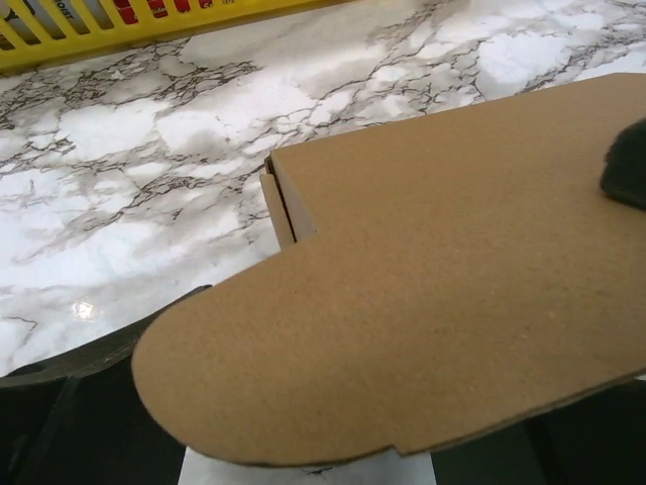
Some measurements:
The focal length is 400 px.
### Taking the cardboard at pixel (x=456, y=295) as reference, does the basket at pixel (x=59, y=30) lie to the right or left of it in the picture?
left

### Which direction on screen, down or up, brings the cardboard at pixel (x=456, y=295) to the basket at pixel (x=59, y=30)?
up

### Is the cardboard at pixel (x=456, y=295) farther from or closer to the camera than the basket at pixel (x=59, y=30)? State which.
closer

